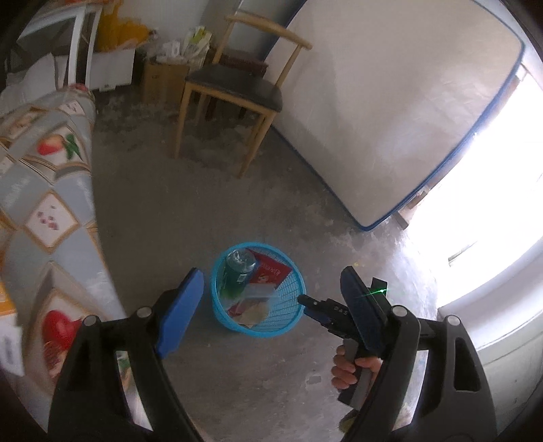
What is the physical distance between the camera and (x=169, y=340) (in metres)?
0.073

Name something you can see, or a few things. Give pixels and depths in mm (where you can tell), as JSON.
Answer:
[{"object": "green plastic bottle", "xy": [235, 276]}, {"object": "red carton", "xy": [270, 272], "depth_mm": 560}, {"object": "mattress", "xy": [390, 112], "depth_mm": 894}, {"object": "wooden chair", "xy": [234, 85], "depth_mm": 705}, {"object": "blue mesh waste basket", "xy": [287, 300]}, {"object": "patterned cloth", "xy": [44, 204]}]

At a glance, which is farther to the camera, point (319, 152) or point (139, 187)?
point (319, 152)

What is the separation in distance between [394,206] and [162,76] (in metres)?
1.612

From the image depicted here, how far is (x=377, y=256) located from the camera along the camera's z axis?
112.9 centimetres

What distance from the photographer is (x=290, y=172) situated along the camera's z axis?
1.222 m

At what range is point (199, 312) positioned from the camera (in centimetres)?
57.2

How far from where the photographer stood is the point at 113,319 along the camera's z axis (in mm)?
141

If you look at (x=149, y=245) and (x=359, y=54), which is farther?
(x=359, y=54)

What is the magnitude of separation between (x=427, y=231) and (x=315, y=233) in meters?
1.666

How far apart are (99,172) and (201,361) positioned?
83.8cm

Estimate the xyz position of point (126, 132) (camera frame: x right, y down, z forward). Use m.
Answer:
(-0.781, -0.450, 0.841)

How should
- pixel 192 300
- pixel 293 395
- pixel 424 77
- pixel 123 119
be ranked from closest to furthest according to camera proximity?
1. pixel 192 300
2. pixel 293 395
3. pixel 424 77
4. pixel 123 119

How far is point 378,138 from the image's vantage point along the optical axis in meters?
0.988

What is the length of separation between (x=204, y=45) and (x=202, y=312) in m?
1.639

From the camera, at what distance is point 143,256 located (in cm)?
58.6

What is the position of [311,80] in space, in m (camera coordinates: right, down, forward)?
(0.253, -0.891, 1.145)

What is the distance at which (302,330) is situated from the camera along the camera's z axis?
0.678m
